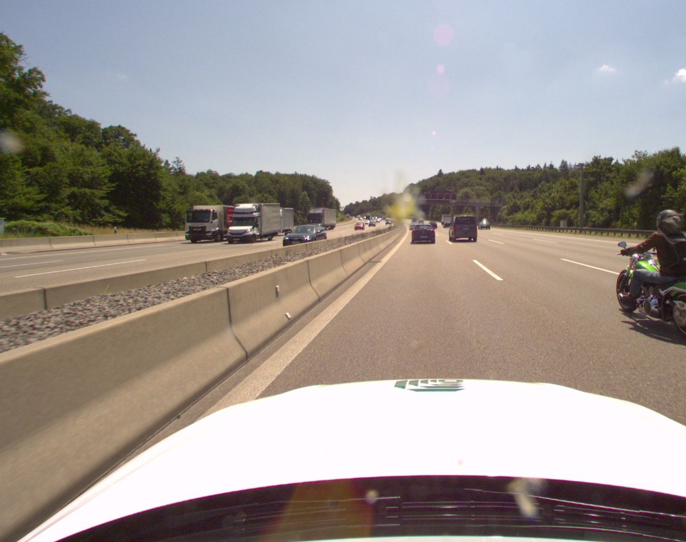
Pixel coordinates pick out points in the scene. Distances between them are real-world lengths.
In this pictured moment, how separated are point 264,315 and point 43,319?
2183 millimetres

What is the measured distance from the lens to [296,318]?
7.03m

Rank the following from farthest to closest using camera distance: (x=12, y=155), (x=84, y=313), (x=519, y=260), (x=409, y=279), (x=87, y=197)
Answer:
(x=87, y=197) → (x=12, y=155) → (x=519, y=260) → (x=409, y=279) → (x=84, y=313)

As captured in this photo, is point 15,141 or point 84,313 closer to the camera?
point 84,313

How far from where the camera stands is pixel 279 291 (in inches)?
268

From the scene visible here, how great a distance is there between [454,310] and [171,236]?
40.9 m

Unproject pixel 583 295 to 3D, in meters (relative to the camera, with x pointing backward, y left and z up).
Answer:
(-7.74, -4.78, -0.52)

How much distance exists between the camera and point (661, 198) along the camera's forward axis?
35210mm

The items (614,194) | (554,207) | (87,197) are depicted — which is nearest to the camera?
(614,194)

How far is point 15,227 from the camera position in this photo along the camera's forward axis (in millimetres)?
35545

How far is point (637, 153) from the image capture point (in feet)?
136

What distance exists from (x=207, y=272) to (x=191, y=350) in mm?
4900

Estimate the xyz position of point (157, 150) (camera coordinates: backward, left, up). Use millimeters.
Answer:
(-68052, 26928, 18087)

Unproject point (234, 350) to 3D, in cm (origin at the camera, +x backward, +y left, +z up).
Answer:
(-489, 107, -81)

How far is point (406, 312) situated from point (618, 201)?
4985 centimetres

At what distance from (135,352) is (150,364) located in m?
0.24

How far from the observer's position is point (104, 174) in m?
61.0

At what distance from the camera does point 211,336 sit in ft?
15.4

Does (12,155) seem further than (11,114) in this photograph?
No

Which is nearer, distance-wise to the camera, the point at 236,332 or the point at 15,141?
the point at 236,332

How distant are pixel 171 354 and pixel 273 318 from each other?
2233 millimetres

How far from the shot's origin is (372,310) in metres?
7.44

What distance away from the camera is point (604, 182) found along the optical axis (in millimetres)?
48175
